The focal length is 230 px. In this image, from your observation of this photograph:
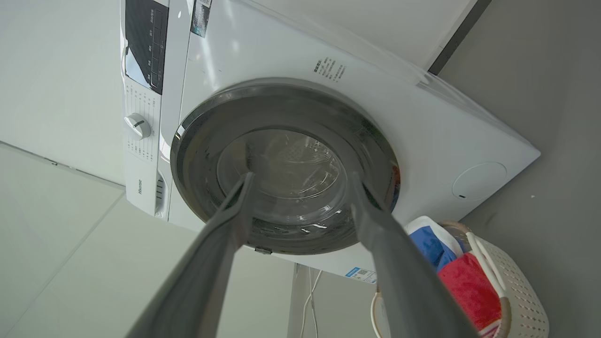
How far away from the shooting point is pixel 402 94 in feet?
1.293

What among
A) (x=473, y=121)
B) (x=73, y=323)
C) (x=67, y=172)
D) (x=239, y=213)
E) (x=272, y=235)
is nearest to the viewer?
(x=239, y=213)

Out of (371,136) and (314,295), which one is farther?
(314,295)

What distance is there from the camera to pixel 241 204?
94 millimetres

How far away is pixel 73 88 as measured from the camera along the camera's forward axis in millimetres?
1110

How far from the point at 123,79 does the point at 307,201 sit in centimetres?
48.6

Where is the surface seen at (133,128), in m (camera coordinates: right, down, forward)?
(-0.343, -0.080, 0.479)

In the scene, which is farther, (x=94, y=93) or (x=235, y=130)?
(x=94, y=93)

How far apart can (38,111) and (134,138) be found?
1.325m

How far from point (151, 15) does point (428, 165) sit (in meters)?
0.565

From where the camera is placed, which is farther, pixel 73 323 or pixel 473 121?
pixel 73 323

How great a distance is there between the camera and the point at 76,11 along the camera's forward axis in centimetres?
89.0

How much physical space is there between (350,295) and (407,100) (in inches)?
33.85

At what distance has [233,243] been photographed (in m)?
0.085

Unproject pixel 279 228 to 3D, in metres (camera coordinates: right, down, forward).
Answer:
(-0.053, 0.169, 0.640)

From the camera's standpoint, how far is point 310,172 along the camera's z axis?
57.4cm

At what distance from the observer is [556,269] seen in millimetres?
388

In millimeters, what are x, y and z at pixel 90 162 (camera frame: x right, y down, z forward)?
(-1300, -30, 1425)

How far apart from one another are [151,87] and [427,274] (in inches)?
20.15

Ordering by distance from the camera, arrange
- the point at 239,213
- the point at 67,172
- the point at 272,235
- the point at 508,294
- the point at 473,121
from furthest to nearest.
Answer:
the point at 67,172 → the point at 272,235 → the point at 473,121 → the point at 508,294 → the point at 239,213

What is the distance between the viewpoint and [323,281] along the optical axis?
4.091ft

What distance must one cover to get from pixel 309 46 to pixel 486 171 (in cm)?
44.3

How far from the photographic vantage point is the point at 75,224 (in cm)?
123.0
